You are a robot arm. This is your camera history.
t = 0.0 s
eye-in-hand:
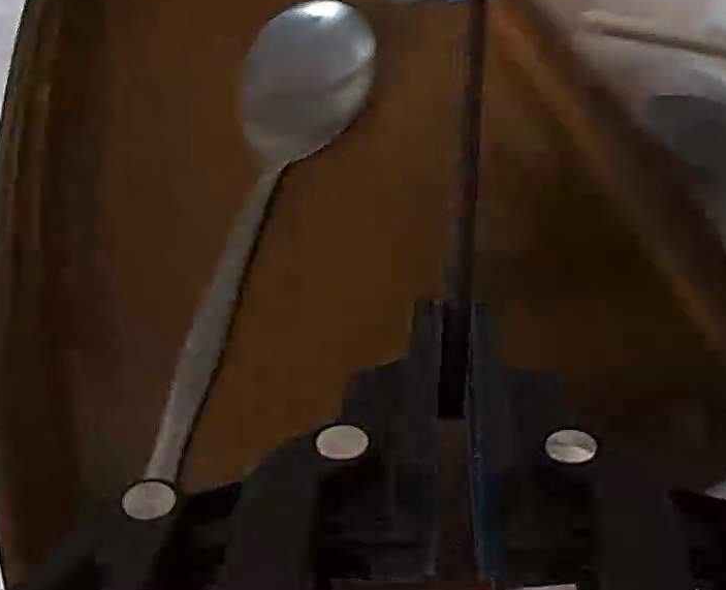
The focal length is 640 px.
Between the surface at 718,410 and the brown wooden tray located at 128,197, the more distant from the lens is the brown wooden tray located at 128,197.
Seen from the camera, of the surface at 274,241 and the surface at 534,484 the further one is the surface at 274,241.
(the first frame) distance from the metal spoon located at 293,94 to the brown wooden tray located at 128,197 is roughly 5.7 centimetres
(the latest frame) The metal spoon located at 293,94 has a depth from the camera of 17.4 centimetres.
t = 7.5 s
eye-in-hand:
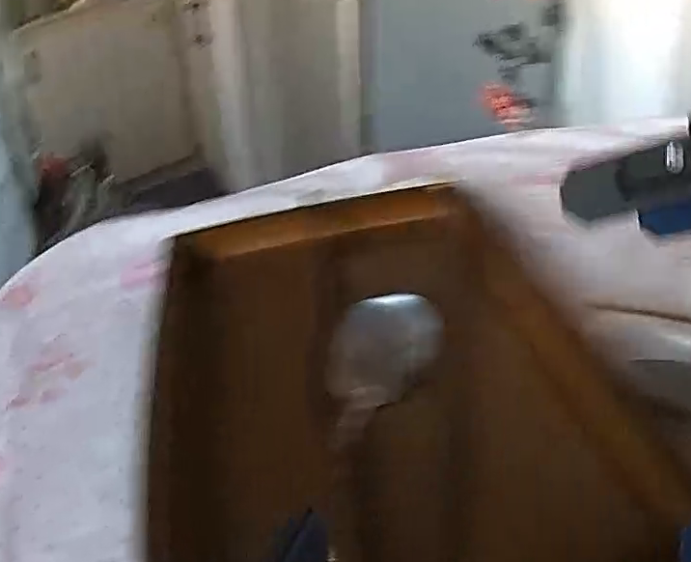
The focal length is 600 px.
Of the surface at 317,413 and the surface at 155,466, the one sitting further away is the surface at 317,413.
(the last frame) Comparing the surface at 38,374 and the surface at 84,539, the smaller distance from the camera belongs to the surface at 84,539.
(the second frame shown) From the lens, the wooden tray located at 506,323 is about 26.8 centimetres away.
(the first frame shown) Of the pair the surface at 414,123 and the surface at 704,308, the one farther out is the surface at 414,123.
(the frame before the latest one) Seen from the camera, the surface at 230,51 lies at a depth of 20.3 centimetres.
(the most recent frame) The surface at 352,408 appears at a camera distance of 23.5 centimetres.
